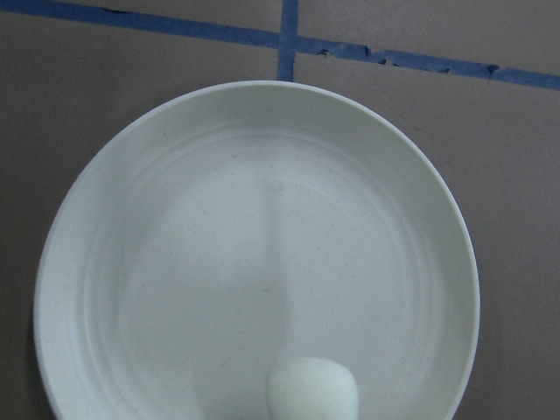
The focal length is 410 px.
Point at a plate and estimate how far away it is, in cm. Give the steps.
Pixel: (176, 246)
Endpoints: (43, 250), (472, 250)
Span in the image = 472 - 43 = 429 px
Real span ≈ 20.0 cm
Distance = focal length · real span / span in the image = 410 · 20.0 / 429 = 19.1 cm
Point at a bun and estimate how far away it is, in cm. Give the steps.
Pixel: (312, 390)
Endpoints: (266, 388), (357, 388)
Span in the image = 357 - 266 = 91 px
Real span ≈ 4.2 cm
Distance = focal length · real span / span in the image = 410 · 4.2 / 91 = 18.9 cm
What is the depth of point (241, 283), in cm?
20.5
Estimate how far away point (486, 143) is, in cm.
24.4
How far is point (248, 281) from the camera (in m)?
0.21
